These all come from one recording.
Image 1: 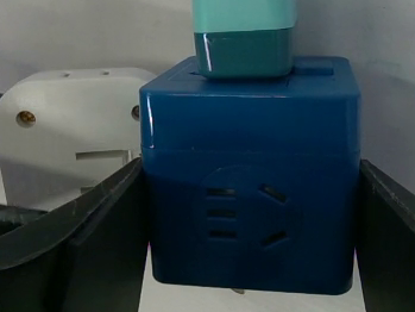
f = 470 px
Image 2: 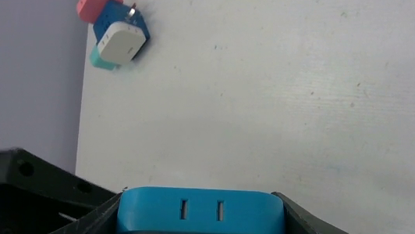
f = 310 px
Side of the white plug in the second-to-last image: left.
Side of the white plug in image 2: left.
